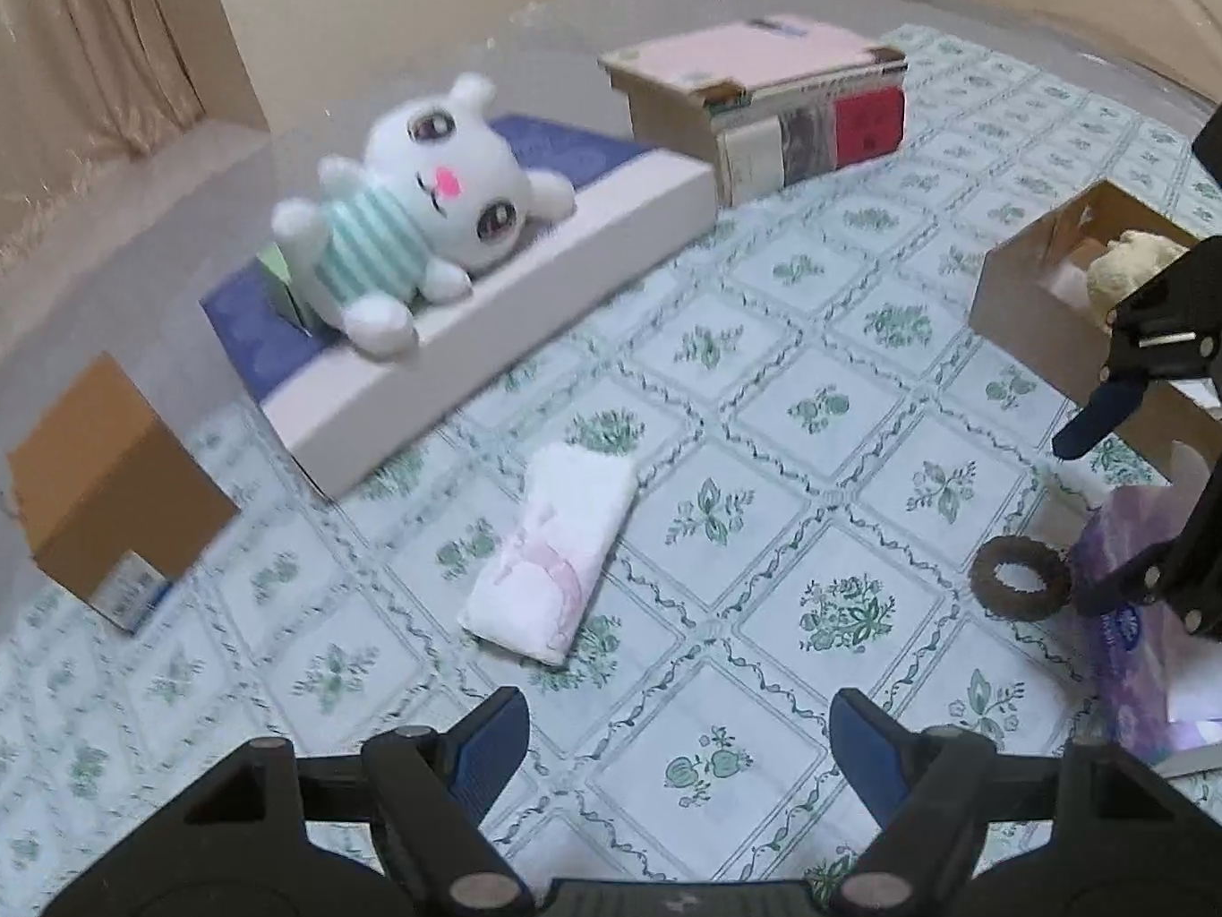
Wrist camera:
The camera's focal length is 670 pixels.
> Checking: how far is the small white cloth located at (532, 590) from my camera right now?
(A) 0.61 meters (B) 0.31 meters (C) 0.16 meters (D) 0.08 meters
(B) 0.31 meters
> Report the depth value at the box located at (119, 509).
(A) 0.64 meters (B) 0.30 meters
(B) 0.30 meters
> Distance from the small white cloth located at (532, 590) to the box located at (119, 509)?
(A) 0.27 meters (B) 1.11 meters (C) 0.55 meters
(A) 0.27 meters
